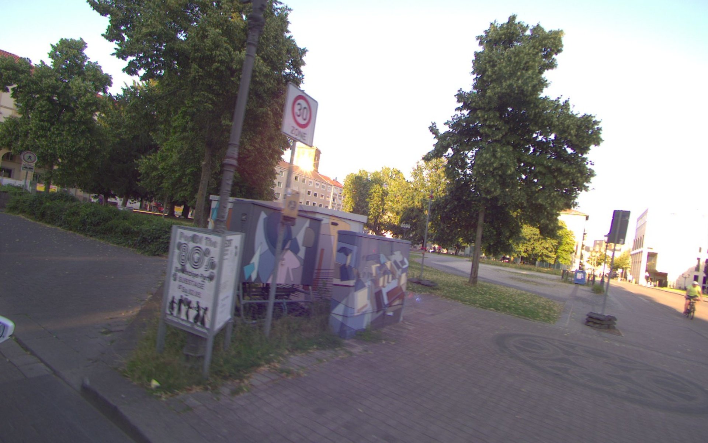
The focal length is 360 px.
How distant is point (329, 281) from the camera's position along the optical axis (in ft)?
21.8

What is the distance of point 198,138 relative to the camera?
1761 cm

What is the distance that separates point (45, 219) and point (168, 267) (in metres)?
11.4

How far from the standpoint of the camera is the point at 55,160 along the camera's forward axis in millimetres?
27973

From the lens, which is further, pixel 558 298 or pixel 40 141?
pixel 40 141

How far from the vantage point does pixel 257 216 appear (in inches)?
186

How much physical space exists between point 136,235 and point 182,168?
13.3 metres

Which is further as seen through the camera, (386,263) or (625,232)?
(625,232)

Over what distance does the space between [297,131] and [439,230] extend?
413 inches

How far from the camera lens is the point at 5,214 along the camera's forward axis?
60.4ft

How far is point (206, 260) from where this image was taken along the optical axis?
322cm

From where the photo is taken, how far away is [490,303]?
970cm

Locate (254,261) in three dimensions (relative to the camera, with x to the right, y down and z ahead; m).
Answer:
(-1.32, 0.38, 4.76)

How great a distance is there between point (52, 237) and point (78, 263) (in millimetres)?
5255

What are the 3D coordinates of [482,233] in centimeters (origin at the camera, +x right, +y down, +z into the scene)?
(463, 7, 1325)

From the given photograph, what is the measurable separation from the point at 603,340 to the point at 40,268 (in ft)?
37.6

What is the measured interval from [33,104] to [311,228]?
3405 centimetres

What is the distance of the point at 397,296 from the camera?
6109mm

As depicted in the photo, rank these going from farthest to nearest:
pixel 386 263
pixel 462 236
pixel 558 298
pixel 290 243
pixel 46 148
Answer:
pixel 46 148
pixel 558 298
pixel 462 236
pixel 386 263
pixel 290 243

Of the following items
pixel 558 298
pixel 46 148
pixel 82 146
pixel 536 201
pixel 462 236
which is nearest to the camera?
pixel 536 201

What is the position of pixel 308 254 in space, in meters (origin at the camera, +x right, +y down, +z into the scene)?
(-0.73, 0.35, 5.56)

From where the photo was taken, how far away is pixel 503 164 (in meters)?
11.0

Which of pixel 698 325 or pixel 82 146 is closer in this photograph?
pixel 698 325
